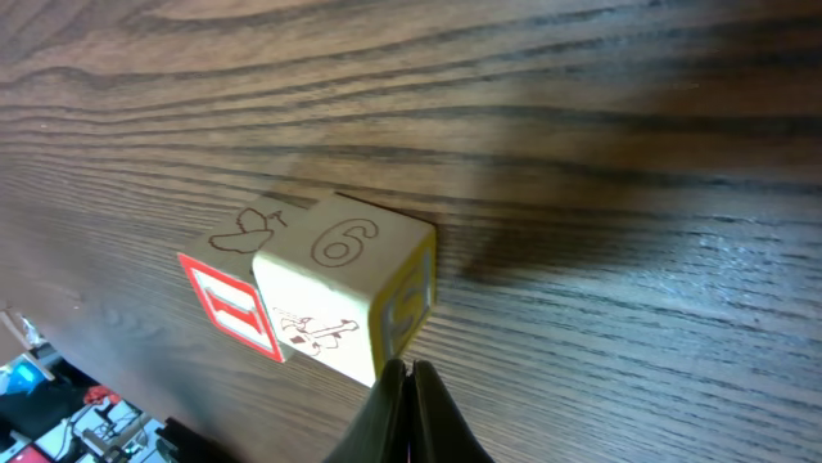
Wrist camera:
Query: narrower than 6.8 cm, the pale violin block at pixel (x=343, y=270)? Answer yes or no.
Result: Yes.
